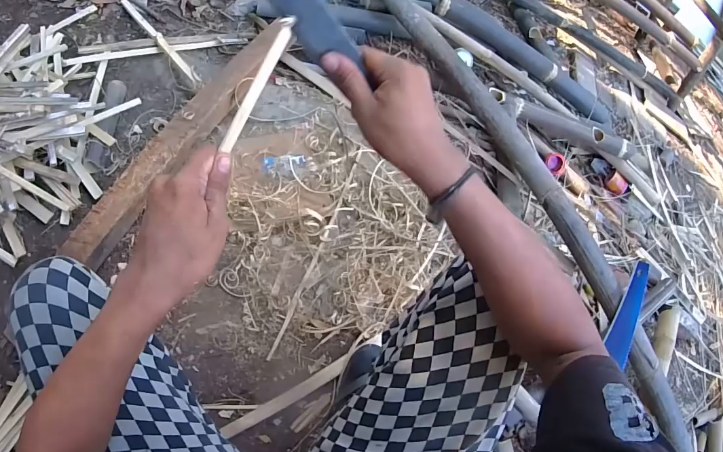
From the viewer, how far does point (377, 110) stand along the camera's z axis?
13.43 inches

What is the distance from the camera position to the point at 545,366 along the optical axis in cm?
37.0

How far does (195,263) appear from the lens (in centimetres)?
30.1

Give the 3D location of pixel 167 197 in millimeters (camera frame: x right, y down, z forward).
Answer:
(-146, -19, 292)

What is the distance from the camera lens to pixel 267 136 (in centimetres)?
86.5

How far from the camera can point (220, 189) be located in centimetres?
32.0

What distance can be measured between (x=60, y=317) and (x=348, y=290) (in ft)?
1.687

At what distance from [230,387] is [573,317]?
0.552 meters

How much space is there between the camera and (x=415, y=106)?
1.122ft

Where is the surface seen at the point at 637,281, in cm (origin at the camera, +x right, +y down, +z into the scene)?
(64.3, 14.6, 80.8)

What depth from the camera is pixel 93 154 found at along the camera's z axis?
27.93 inches

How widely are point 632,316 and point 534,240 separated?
26.37 inches

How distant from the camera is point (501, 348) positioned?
0.425 m

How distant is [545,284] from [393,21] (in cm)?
98.7

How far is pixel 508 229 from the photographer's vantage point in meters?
0.349

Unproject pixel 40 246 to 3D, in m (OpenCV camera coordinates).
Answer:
(-0.629, 0.060, 0.652)
